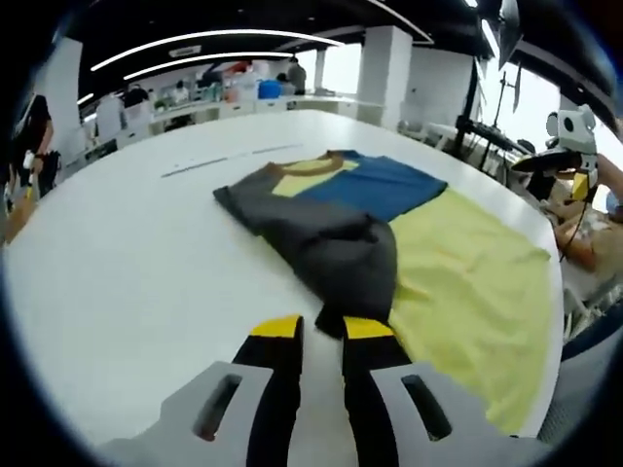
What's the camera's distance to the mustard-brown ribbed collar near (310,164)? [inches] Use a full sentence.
The mustard-brown ribbed collar near (310,164) appears at a camera distance of 12.5 in.
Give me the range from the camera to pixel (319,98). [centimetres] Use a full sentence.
The estimated depth of pixel (319,98) from the camera is 250.9 cm.
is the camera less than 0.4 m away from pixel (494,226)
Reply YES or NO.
YES
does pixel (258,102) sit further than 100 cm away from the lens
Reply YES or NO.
YES
